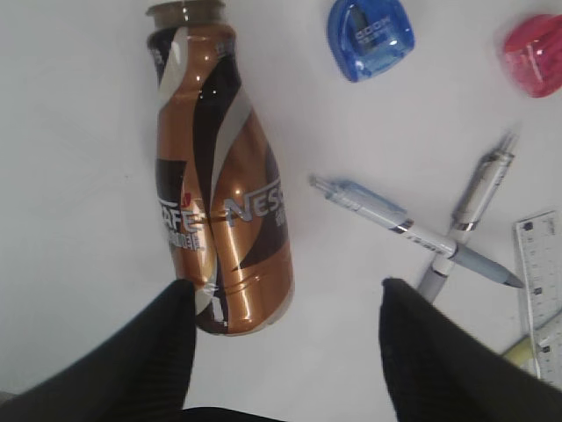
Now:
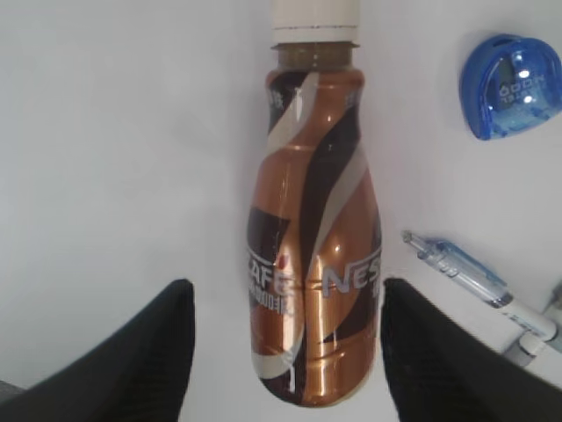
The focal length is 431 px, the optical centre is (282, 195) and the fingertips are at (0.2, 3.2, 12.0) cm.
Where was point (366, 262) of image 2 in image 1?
[263, 192]
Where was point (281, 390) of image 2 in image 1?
[209, 323]
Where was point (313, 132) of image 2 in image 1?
[192, 80]
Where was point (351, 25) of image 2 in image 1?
out of view
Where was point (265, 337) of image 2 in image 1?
[186, 275]
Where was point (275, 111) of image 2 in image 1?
[158, 67]
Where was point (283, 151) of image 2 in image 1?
[171, 102]
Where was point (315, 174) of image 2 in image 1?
[202, 117]
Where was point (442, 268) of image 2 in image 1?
[346, 204]
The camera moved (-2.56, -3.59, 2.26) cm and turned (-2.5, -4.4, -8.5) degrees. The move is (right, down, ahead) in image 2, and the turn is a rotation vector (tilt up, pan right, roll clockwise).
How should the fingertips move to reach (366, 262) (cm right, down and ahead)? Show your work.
In image 1: (263, 192)
Lens distortion: small
Without the rotation = (263, 192) rotated by (2.5, 4.4, 8.5) degrees = (298, 173)
Shift in y = 173 − 262 = -89 px
Pixels from centre = 173 − 195 = -22 px
Depth = (focal length × move down − pixels from centre × move ahead) ÷ shift = (431 × (-3.59) − (-22) × 2.26) ÷ (-89) = (-1547.29 − (-49.72)) ÷ (-89) = -1497.57 ÷ (-89) = 16.8 cm
Right of the camera = (x − centre x) × depth ÷ focal length = (366 − 282) × 16.8 ÷ 431 = 3.3 cm
Down from the camera = (y − centre y) × depth ÷ focal length = (262 − 195) × 16.8 ÷ 431 = 2.6 cm
Offset = (right, down, depth) − fingertips = (3.3, 2.6, 16.8) − (0.2, 3.2, 12.0) = (3.1, -0.6, 4.8) cm
Between the fingers? no
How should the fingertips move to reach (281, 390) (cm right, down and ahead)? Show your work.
In image 1: (209, 323)
Lens distortion: small
Without the rotation = (209, 323) rotated by (2.5, 4.4, 8.5) degrees = (227, 292)
Shift in y = 292 − 390 = -98 px
Pixels from centre = 292 − 195 = 97 px
Depth = (focal length × move down − pixels from centre × move ahead) ÷ shift = (431 × (-3.59) − 97 × 2.26) ÷ (-98) = (-1547.29 − 219.22) ÷ (-98) = -1766.51 ÷ (-98) = 18.0 cm
Right of the camera = (x − centre x) × depth ÷ focal length = (281 − 282) × 18.0 ÷ 431 = 0.0 cm
Down from the camera = (y − centre y) × depth ÷ focal length = (390 − 195) × 18.0 ÷ 431 = 8.1 cm
Offset = (right, down, depth) − fingertips = (0.0, 8.1, 18.0) − (0.2, 3.2, 12.0) = (-0.2, 4.9, 6.0) cm
Between the fingers? no
